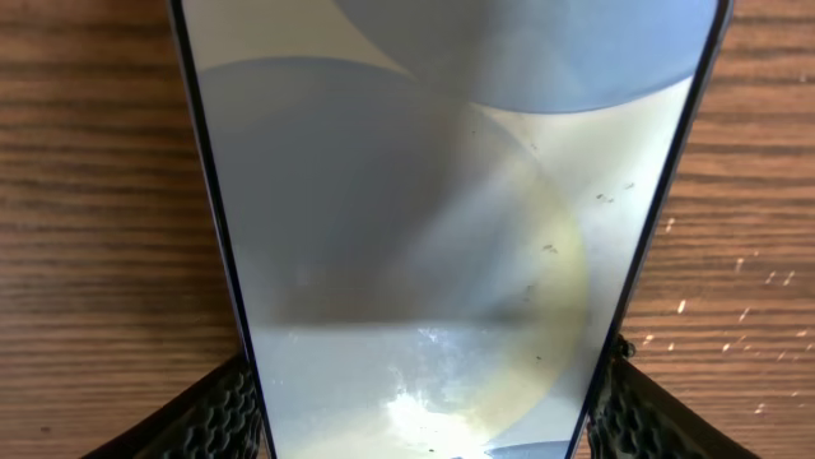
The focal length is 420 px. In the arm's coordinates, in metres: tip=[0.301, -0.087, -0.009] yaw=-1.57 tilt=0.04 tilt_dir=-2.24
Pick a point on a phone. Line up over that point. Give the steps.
Phone: at (442, 138)
Spot straight below the gripper: (404, 376)
Error right in the image: about 0.006 m
Error up in the image: about 0.056 m
Image right, in the arm's axes = (cos(yaw), sin(yaw)) = (cos(-1.57), sin(-1.57)) = (0.001, -1.000)
Image up, in the arm's axes = (-sin(yaw), cos(yaw)) = (1.000, 0.001)
Move = error right * image right + error up * image up = 0.006 * (0.001, -1.000) + 0.056 * (1.000, 0.001) = (0.056, -0.006) m
Goal = tip + move = (0.301, -0.087) + (0.056, -0.006) = (0.357, -0.093) m
Length of the move = sqrt(0.056^2 + (-0.006)^2) = 0.056 m
Already lined up (within 0.02 m)? 0.056 >= 0.02, so no
